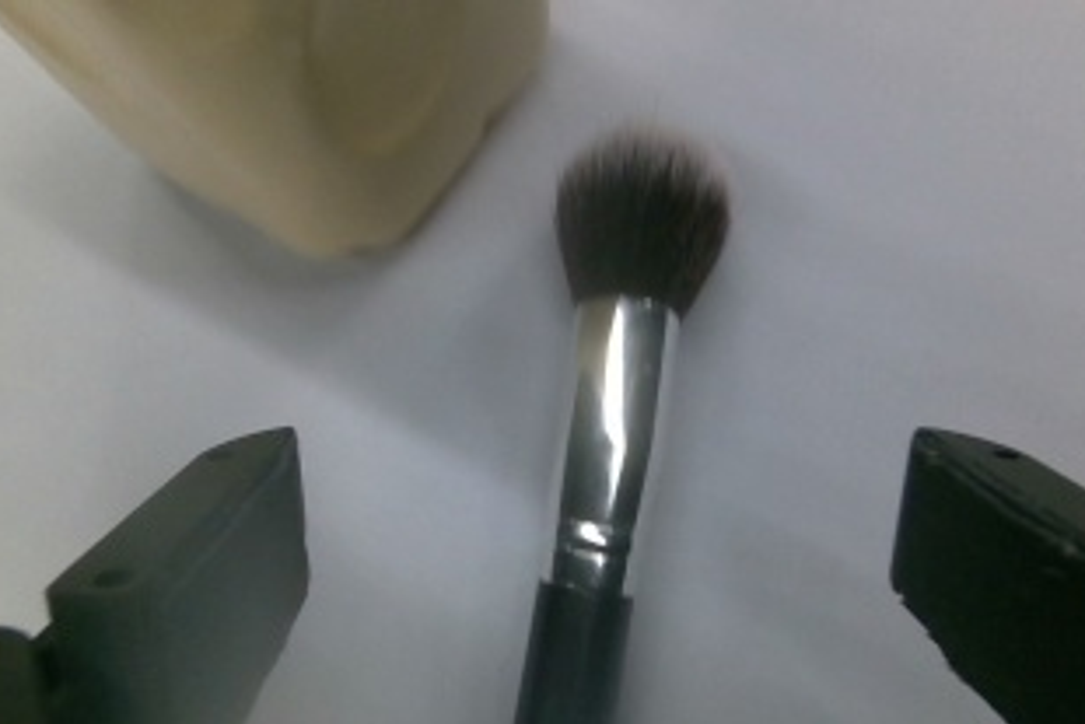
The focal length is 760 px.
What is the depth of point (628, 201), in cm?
13.3
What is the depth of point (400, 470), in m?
0.151
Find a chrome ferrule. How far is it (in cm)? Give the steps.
Location: (624, 323)
Opposite edges: (596, 592), (630, 297)
Size in the image = √((630 − 596)² + (592 − 297)²) = 297 px
True size ≈ 5.1 cm
Distance from the camera = focal length × true size / size in the image = 760 × 5.1 / 297 = 13.1 cm
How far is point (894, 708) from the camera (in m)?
0.131
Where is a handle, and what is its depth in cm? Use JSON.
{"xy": [579, 627], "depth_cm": 12.4}
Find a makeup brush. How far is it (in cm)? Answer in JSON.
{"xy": [642, 197], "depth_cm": 13.2}
